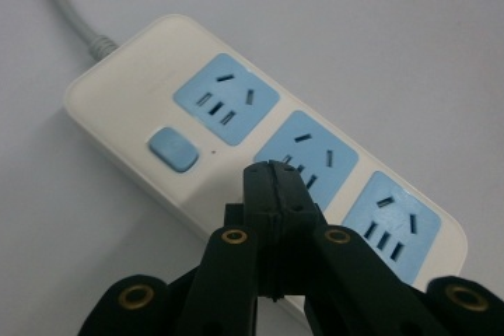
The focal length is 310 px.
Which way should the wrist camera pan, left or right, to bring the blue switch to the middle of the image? left
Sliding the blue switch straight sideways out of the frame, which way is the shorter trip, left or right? left
